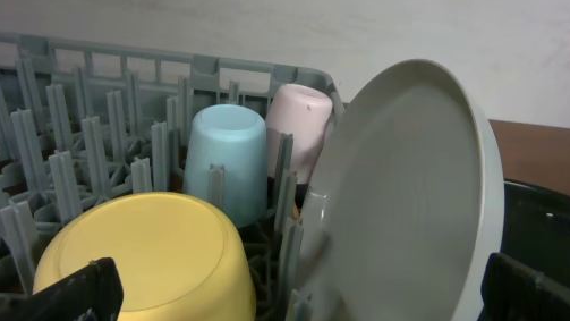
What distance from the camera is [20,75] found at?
0.394m

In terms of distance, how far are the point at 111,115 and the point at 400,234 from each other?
0.284 m

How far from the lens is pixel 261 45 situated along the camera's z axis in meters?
0.575

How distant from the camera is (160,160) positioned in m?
0.319

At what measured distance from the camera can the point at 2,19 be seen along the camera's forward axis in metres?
0.542

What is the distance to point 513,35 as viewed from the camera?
577 millimetres

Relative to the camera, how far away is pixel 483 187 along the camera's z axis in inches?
4.79

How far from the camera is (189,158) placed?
295mm

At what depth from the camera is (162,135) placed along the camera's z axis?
1.000 ft

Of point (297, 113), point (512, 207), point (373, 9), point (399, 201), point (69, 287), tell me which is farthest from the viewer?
point (373, 9)

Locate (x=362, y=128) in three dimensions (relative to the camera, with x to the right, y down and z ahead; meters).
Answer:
(0.056, -0.023, 0.262)

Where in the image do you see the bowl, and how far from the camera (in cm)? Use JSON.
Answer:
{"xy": [145, 270], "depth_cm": 18.1}

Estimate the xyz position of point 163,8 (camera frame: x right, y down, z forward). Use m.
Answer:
(-0.178, -0.223, 0.540)

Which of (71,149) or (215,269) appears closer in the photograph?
(215,269)

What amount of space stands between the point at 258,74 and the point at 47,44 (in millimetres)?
236

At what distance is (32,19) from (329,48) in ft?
1.447

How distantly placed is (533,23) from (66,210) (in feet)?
2.249

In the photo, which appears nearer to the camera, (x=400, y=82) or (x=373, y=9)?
(x=400, y=82)
